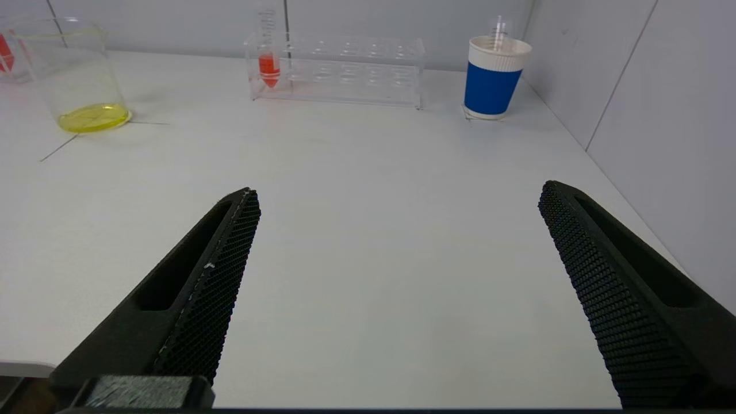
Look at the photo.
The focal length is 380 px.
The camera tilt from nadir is 52 degrees.
